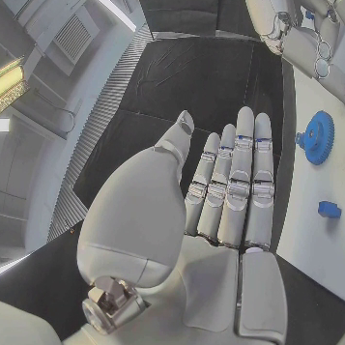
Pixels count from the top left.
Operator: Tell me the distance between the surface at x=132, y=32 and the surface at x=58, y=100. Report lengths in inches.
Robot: About 58.8 in
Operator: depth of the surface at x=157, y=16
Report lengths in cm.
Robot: About 96.6 cm
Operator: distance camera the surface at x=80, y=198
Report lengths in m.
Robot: About 1.074 m
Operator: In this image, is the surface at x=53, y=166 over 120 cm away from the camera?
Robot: Yes
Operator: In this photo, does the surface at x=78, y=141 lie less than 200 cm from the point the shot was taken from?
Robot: Yes
